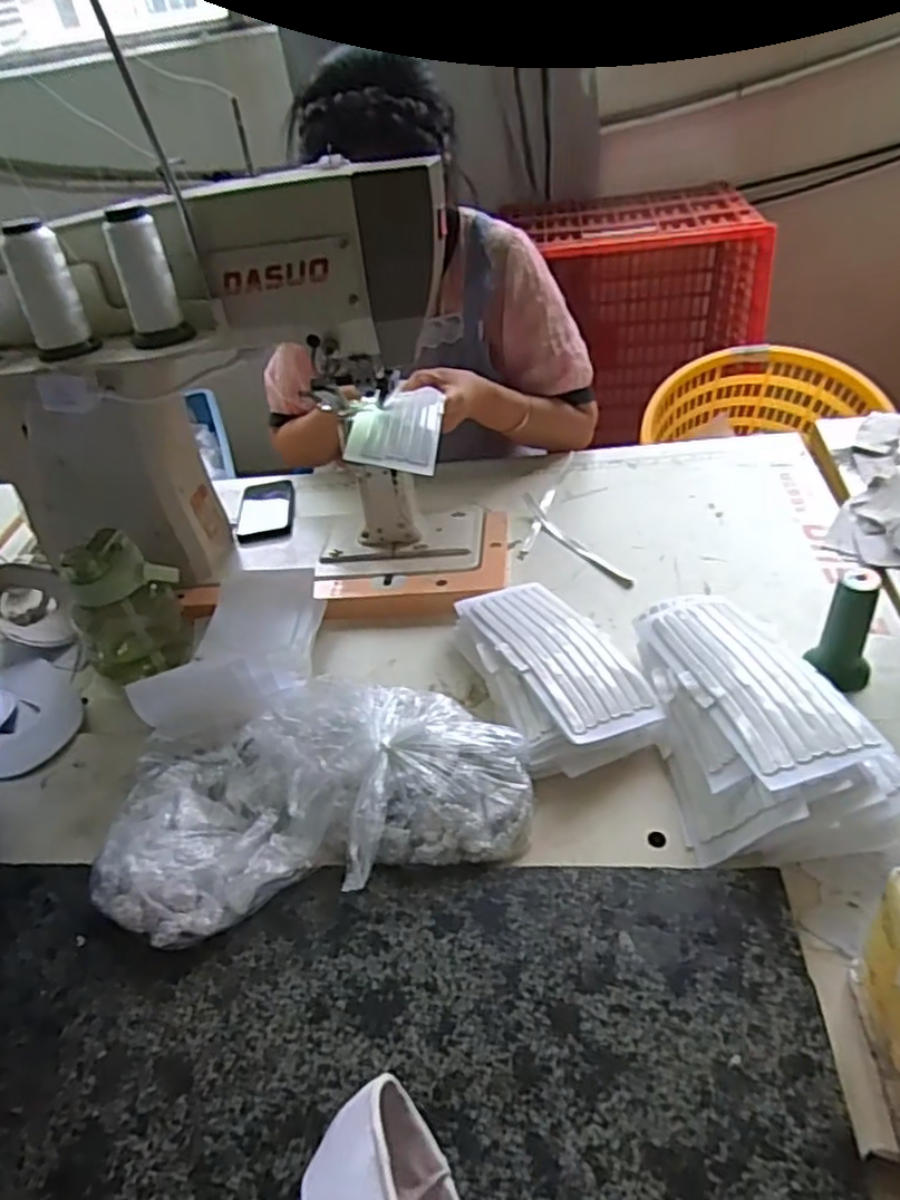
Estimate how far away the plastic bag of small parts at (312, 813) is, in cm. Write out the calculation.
Opposite edges: (91, 866), (526, 751)
Real size ≈ 40.7 cm
Size in pixels = √((526 - 91)² + (866 - 751)²) = 450 px
Focal length ≈ 750 px
Depth = focal length × real size / size in pixels = 750 × 40.7 / 450 = 67.8 cm
